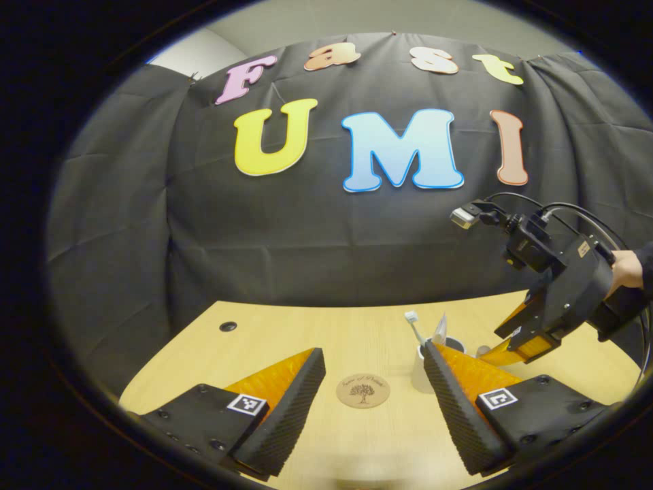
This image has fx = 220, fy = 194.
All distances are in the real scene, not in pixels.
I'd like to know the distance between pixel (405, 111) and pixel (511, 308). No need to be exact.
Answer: Approx. 863 millimeters
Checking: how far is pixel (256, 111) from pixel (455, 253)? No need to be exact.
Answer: Approx. 1007 millimeters
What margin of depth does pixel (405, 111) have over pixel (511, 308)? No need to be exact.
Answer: Approx. 149 millimeters
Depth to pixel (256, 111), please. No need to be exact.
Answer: Approx. 704 millimeters
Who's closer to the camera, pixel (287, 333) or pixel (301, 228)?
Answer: Pixel (287, 333)
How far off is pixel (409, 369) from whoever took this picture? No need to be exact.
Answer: Approx. 353 millimeters
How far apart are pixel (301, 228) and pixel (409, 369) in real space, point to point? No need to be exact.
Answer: Approx. 594 millimeters
